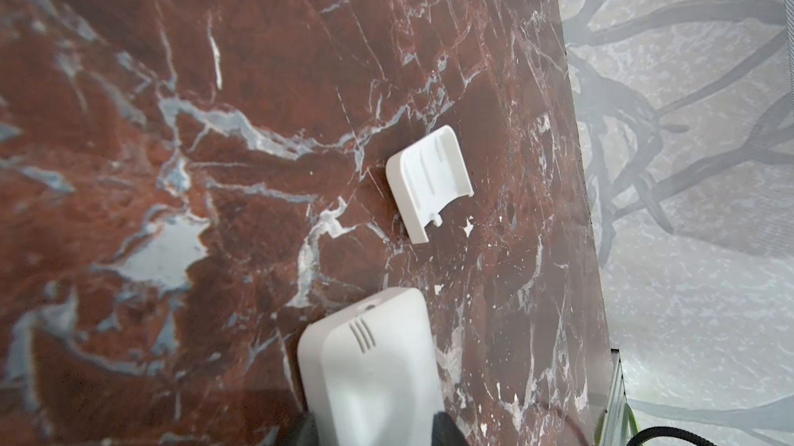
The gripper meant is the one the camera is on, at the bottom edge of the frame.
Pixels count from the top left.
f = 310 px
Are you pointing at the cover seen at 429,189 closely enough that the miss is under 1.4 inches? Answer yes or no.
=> no
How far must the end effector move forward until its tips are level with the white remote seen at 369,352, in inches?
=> 0.5 inches along the approach axis.
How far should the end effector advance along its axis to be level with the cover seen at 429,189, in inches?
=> 3.1 inches from the fingertips.
